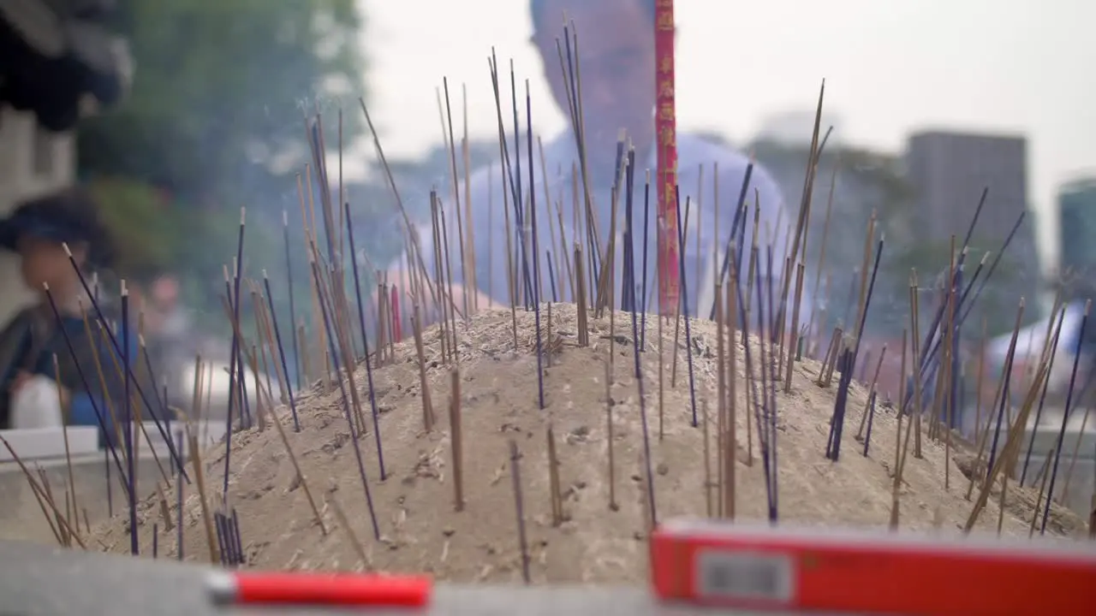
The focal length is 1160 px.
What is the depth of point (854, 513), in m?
0.657
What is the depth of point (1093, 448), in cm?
105.3
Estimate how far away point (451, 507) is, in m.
0.650
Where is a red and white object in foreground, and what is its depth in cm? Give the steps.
Position in the image: (320, 589)
Endpoints: (208, 587), (430, 591)
Span in the image = √((430 − 208)² + (591 − 587)²) = 222 px
Real span ≈ 8.7 cm
Distance = focal length × real span / span in the image = 1160 × 8.7 / 222 = 45.5 cm
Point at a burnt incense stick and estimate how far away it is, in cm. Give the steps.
Position in the image: (535, 237)
Endpoints: (525, 82), (541, 408)
Span in the image = √((541 − 525)² + (408 − 82)²) = 326 px
Real span ≈ 20.3 cm
Distance = focal length × real span / span in the image = 1160 × 20.3 / 326 = 72.2 cm
